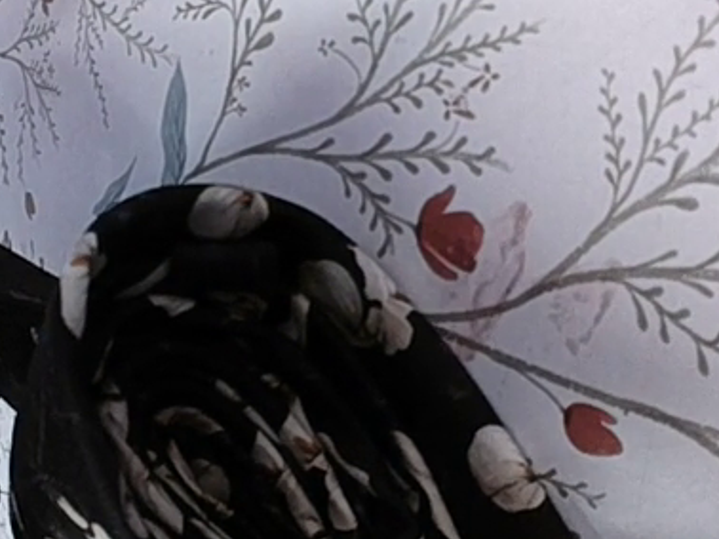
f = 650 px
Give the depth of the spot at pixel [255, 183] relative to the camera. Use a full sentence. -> From the lens, the spot at pixel [255, 183] is about 114 mm away.
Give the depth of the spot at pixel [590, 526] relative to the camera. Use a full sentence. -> From the lens, the spot at pixel [590, 526] is about 73 mm away.
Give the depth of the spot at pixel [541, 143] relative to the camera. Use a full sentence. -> From the lens, the spot at pixel [541, 143] is about 75 mm away.
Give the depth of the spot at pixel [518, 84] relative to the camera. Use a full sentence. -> From the lens, the spot at pixel [518, 84] is about 77 mm away.
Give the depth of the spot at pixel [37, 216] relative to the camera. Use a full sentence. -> From the lens, the spot at pixel [37, 216] is about 200 mm away.
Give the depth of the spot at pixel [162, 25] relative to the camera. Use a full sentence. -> From the lens, the spot at pixel [162, 25] is about 134 mm away.
